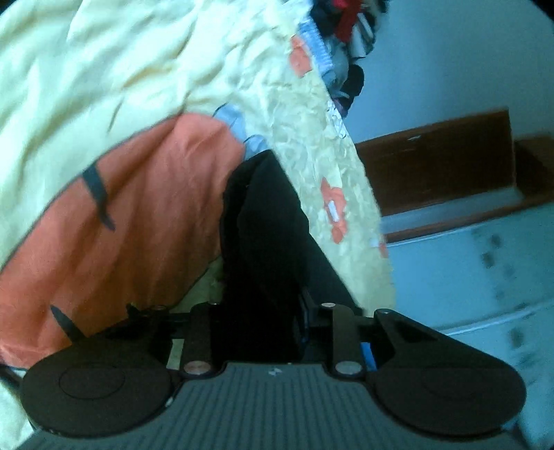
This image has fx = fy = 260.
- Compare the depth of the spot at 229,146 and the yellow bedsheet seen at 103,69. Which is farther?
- The spot at 229,146
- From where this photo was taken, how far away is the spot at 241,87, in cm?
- ~19.9 centimeters
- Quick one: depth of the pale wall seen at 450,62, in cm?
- ~154.7 centimeters
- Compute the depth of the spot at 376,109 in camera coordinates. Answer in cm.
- ~208.5 centimeters
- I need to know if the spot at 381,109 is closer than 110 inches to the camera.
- Yep
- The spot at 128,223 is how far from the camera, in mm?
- ~98 millimeters
